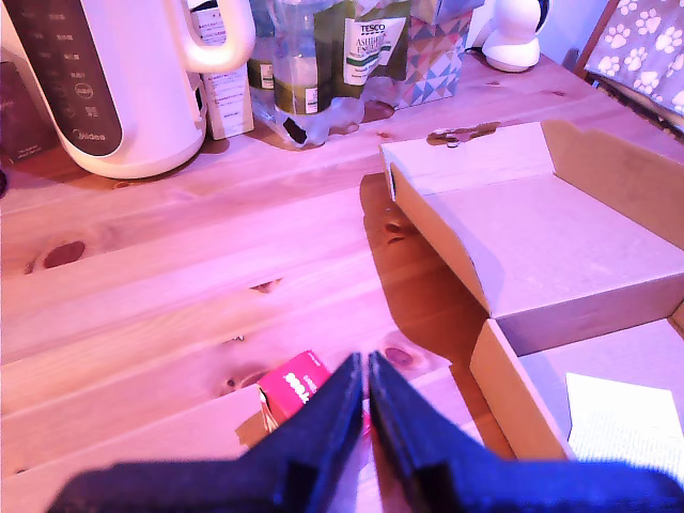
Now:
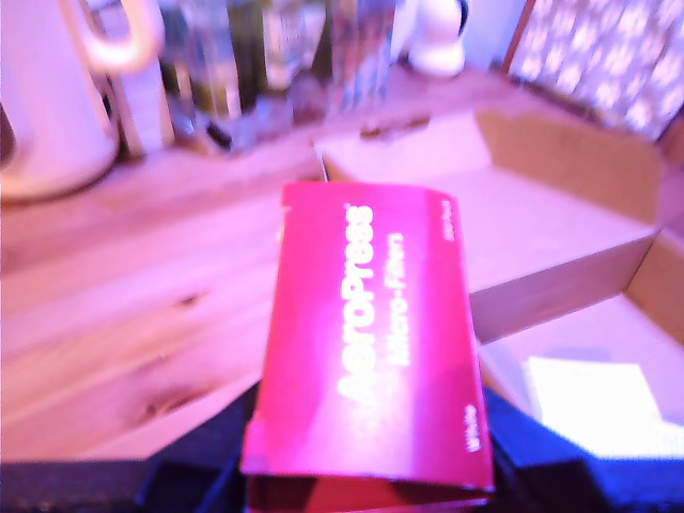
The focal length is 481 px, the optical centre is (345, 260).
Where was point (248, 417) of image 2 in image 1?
on the gripper
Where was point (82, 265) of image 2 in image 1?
[174, 246]
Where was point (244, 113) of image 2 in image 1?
[319, 109]
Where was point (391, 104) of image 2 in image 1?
[460, 96]
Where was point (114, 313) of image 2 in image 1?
[201, 293]
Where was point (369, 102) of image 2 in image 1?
[438, 95]
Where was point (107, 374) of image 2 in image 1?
[196, 347]
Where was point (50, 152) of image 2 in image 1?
[149, 140]
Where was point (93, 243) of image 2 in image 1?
[183, 225]
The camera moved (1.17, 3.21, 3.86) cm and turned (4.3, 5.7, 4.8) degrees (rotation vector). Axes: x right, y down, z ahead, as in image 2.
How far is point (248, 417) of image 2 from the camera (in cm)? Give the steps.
In image 1: it moves with the camera, so can't triangulate
Estimated depth ≈ 9.2 cm
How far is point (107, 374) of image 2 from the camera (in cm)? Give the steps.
In image 1: (196, 347)
Lens distortion: small
Corrected for the turn = (196, 347) rotated by (-4.3, -5.7, -4.8) degrees = (148, 404)
Disparity in x = 148 − 107 = 41 px
Pixels from centre = 148 − 345 = -197 px
Depth = (focal length × move right − pixels from centre × move ahead) / disparity = (481 × 1.17 − (-197) × 3.86) / 41 = (562.77 − (-760.42)) / 41 = 1323.19 / 41 = 32.3 cm
